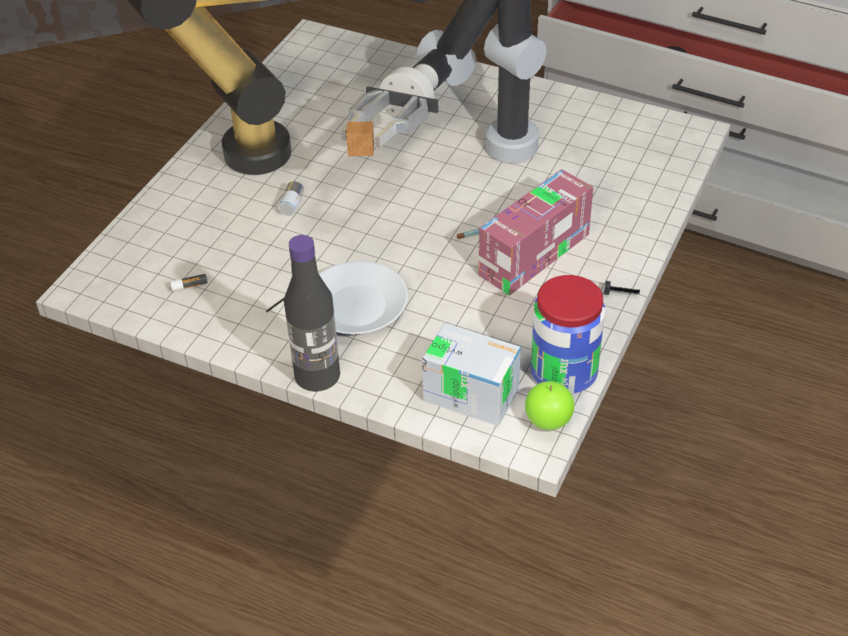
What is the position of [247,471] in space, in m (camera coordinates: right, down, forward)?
(-0.379, 0.329, 2.736)

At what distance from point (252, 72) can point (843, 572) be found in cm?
153.6

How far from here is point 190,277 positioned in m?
1.78

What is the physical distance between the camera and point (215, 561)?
101.53 inches

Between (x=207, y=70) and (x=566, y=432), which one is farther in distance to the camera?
(x=207, y=70)

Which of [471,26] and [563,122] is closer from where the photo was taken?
[471,26]

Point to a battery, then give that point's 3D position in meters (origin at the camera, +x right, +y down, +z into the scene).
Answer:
[189,281], at (-0.326, -0.050, 1.773)

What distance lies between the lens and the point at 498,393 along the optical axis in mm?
1553

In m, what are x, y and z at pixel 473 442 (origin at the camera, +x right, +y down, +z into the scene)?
(0.061, 0.154, 1.580)

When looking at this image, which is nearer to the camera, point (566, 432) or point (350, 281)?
point (566, 432)

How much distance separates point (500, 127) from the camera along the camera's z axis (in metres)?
1.94

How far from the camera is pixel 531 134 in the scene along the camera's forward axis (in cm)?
195.0

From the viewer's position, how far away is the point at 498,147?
1.94m

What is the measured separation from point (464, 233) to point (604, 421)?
1089mm

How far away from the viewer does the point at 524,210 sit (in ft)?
5.72

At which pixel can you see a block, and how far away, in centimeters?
[360,138], 171.4 centimeters

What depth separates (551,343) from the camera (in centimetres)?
156.6

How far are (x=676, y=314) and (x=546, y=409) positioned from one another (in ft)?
5.10

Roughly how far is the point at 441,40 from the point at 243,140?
0.33 m
